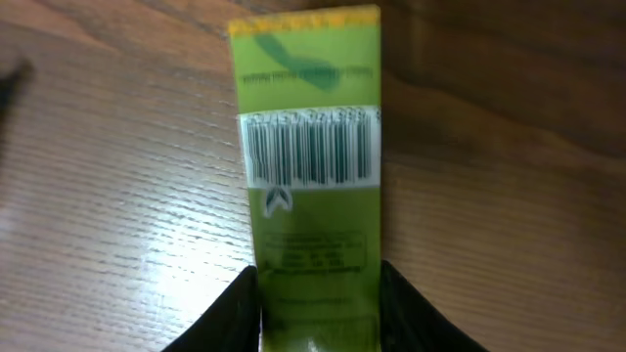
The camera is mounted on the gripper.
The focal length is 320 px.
<question>Does the distance from the fingertips to the black barcode at 311,147, in a straight line, come to at most 3 in?</question>
<answer>yep</answer>
<question>Work out the camera-relative left/right, up/down and forward/back move that takes the black barcode at 311,147 to the spot where the packet at 305,53 is. Answer in inches.</question>
<answer>0 to the left, 1 up and 0 back</answer>
